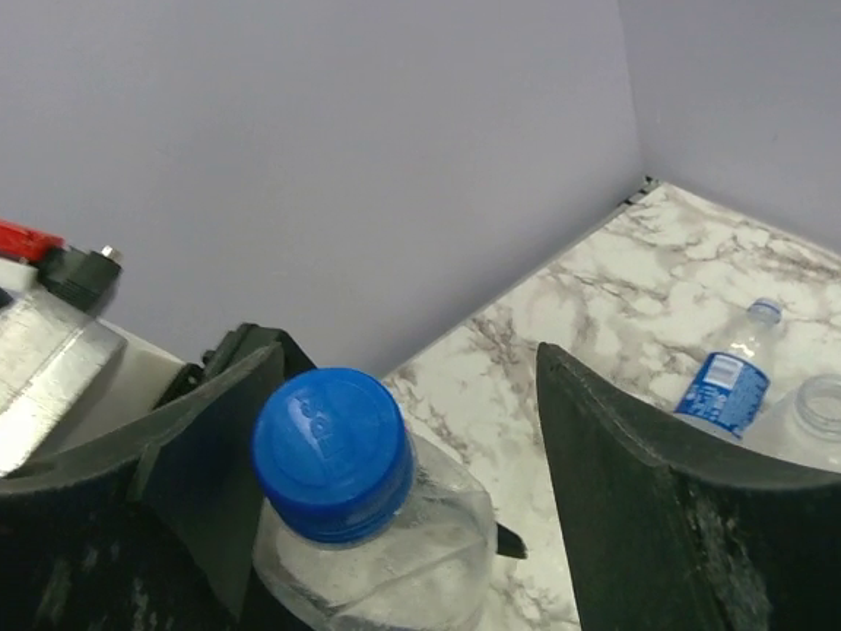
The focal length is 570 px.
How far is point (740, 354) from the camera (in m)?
0.583
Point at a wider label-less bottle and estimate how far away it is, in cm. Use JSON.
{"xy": [403, 498], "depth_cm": 11.5}
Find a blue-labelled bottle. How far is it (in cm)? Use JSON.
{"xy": [722, 403], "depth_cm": 53.6}
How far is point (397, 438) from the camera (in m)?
0.105
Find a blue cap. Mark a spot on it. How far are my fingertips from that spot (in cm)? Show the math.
Where the fingertips would meet: pixel (409, 359), depth ≈ 14.9 cm
Blue cap: pixel (332, 447), depth ≈ 10.3 cm
Ahead = object depth − fingertip depth = 10.3 − 14.9 = -4.6 cm
Right of the fingertips ≈ -1.2 cm
Down from the fingertips ≈ 1.0 cm
Straight-line distance = √(ahead² + right² + down²) = √((-4.6)² + (-1.2)² + 1.0²) = 4.9 cm
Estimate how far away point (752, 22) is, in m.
0.590
